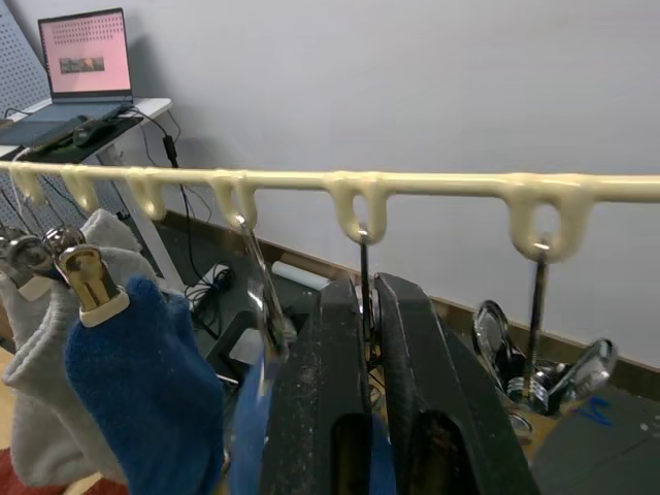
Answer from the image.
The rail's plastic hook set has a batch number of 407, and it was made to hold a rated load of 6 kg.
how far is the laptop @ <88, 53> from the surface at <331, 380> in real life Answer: 136.8 cm.
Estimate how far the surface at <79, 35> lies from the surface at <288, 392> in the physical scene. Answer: 138.8 cm.
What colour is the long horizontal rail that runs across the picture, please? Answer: The rail is a pale, creamy yellow.
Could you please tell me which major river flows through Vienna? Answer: The Danube flows through Vienna.
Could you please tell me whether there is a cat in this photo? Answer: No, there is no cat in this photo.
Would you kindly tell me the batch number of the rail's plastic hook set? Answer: The batch number of the hook set is 407.
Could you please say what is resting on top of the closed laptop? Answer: The laptop is actually open.
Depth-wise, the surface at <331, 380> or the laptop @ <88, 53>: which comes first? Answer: The surface at <331, 380>.
